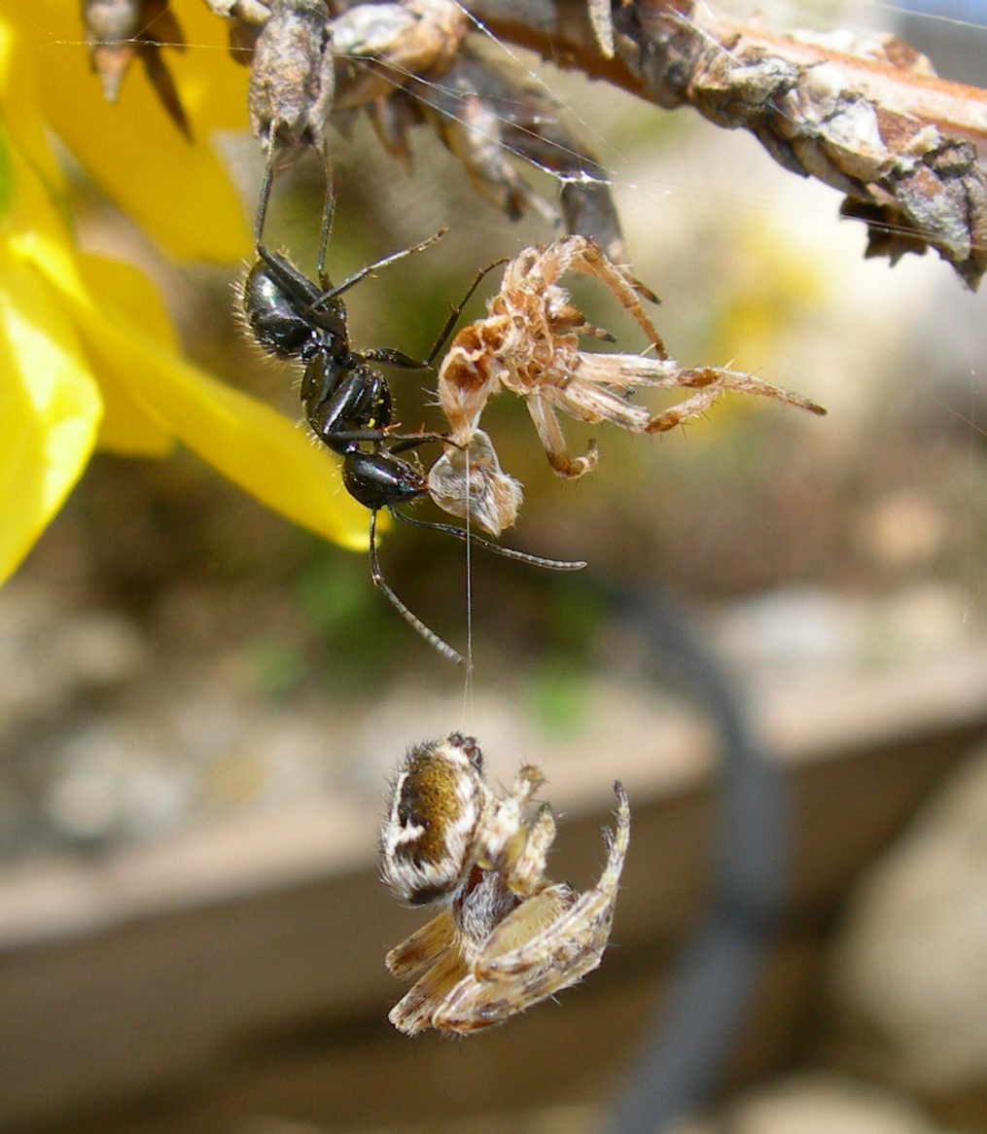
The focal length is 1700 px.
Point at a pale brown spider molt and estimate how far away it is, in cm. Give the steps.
Position in the image: (558, 375)
Edge pixels: (446, 416), (800, 396)
Span in the image = sqrt((800 - 446)^2 + (416 - 396)^2) = 355 px
True span: about 1.0 cm
Depth = focal length * true span / span in the image = 1700 * 1.0 / 355 = 4.8 cm
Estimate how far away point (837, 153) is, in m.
0.040
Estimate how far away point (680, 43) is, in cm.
4.1
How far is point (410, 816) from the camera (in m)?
0.051
